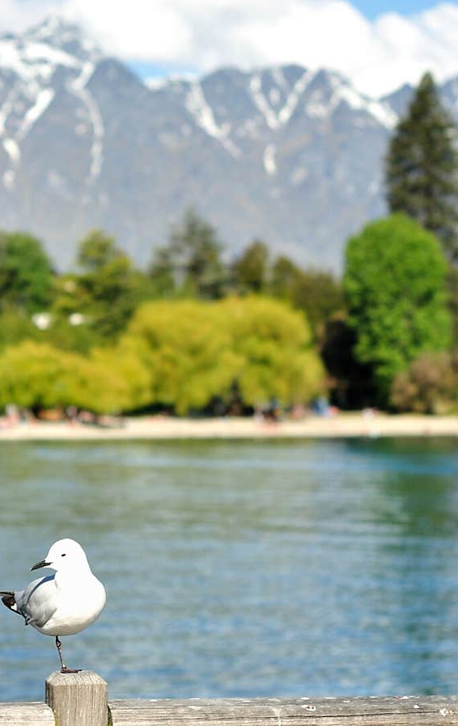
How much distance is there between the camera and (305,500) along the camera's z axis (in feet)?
176

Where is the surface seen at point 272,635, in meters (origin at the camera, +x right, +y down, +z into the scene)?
(0.77, 4.88, 28.34)

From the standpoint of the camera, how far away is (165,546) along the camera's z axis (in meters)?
41.3

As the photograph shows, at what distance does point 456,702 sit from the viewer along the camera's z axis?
4145 mm

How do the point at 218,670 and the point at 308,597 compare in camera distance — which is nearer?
the point at 218,670

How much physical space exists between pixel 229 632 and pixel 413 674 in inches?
187

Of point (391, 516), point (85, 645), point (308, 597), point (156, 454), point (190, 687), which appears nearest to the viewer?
point (190, 687)

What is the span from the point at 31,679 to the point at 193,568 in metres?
14.1

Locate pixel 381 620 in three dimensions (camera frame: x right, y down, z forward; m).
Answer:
(2.92, 4.95, 30.41)

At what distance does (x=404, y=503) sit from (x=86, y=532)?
14.0m

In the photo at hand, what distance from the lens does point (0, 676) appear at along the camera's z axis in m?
23.4

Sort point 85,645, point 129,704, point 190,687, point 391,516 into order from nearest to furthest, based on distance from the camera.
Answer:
point 129,704
point 190,687
point 85,645
point 391,516

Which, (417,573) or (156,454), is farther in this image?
(156,454)

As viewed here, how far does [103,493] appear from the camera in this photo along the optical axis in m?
53.8

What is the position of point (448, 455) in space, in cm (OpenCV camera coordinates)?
(1065, 449, 7665)

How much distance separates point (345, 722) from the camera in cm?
407

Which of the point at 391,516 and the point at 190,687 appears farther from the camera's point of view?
the point at 391,516

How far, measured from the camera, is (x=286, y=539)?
43.1 m

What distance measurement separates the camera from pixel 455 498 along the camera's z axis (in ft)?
180

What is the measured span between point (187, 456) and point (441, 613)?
42.8m

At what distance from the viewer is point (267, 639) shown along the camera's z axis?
2782 centimetres

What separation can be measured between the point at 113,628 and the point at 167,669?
4.18m

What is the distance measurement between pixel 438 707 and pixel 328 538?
128ft
